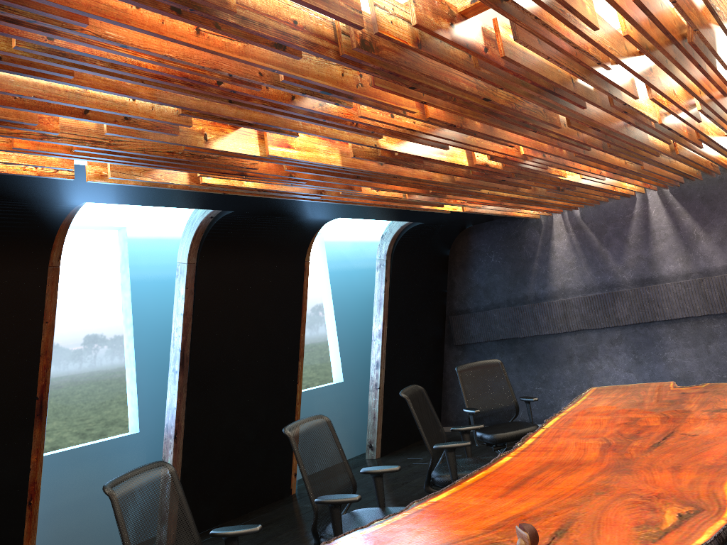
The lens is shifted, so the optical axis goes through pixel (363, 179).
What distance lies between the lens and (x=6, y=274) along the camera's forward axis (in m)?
4.90

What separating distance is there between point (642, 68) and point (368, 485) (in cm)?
573

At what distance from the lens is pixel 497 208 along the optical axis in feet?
25.1

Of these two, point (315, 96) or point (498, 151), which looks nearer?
point (315, 96)

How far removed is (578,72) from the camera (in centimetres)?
337

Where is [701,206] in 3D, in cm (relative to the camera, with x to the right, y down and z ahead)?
(424, 34, 781)

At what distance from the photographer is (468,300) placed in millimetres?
9742

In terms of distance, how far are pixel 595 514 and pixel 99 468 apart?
522 centimetres

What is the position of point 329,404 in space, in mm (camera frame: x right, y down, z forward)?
(-489, 3194, 8834)

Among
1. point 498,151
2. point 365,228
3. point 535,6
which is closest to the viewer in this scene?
point 535,6

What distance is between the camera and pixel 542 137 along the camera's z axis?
4.62m

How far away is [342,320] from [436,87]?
6824 mm

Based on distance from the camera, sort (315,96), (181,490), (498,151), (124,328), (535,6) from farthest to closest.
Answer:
1. (124,328)
2. (498,151)
3. (181,490)
4. (315,96)
5. (535,6)

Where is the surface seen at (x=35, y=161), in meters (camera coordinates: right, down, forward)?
(-1.84, -0.10, 3.50)

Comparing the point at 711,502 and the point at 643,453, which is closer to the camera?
the point at 711,502

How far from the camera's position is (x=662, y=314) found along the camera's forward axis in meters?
7.96

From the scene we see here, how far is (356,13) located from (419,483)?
6.09 metres

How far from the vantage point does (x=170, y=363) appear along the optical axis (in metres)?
6.25

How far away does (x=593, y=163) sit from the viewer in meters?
5.88

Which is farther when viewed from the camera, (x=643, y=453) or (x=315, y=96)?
(x=643, y=453)

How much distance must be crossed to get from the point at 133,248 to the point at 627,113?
214 inches

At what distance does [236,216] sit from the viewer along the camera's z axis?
623 centimetres

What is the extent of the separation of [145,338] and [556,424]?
447cm
